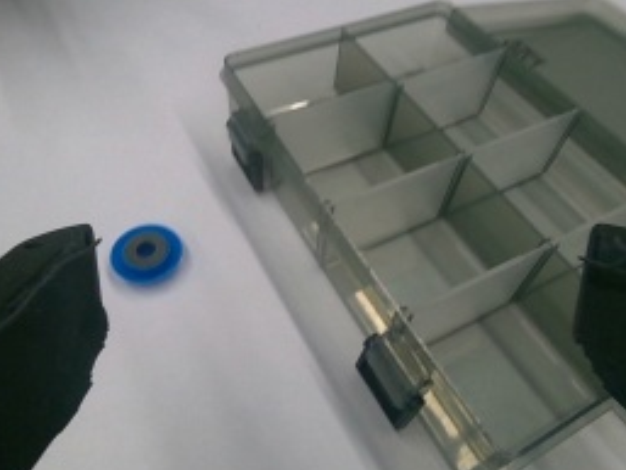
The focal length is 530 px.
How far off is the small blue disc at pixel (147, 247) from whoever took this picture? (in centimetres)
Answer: 22.0 centimetres.
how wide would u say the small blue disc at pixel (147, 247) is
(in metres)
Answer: 0.029 metres or so.
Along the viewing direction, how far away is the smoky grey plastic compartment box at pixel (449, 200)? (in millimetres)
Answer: Maybe 230 millimetres.
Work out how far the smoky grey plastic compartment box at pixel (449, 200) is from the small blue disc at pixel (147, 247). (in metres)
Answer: Close to 0.130 metres.
